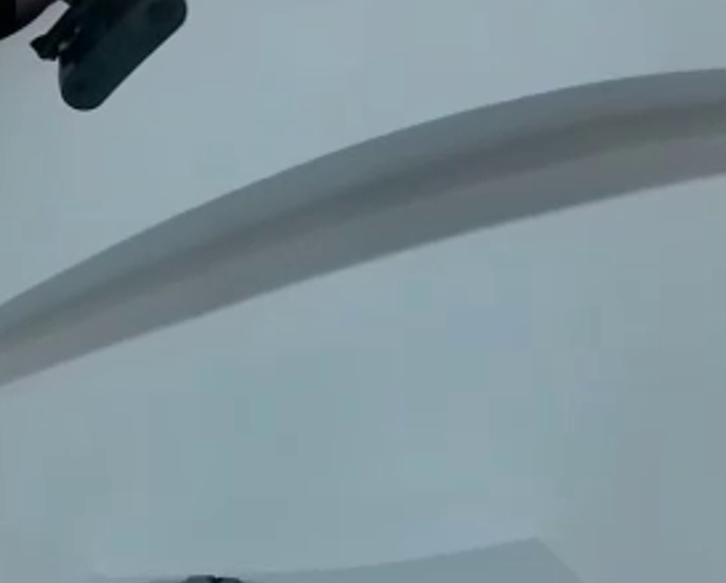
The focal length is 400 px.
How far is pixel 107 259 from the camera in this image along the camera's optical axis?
796 mm

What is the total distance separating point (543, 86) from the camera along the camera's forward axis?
764 millimetres

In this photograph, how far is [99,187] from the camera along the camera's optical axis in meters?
0.81

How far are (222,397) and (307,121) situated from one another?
60.0 centimetres

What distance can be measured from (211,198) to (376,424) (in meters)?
0.55

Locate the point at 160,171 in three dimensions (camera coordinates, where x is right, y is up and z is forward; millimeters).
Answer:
(-415, 277, 798)

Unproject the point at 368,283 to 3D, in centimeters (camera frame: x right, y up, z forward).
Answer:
(1.2, 1.7, 86.1)

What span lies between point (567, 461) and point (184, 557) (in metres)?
0.83

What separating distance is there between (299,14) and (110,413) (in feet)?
3.49

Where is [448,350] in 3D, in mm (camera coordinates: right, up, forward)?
(168, -110, 807)

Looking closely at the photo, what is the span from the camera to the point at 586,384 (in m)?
0.76

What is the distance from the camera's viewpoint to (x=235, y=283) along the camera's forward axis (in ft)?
2.90

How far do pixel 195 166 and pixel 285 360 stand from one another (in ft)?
1.48

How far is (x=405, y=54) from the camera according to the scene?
2.675 feet

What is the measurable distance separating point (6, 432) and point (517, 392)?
53.14 inches

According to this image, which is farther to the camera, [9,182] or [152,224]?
[9,182]

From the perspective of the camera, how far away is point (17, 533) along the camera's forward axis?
2.389 ft

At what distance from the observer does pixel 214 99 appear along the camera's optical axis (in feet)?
2.74

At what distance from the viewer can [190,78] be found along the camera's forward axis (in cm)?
86.4
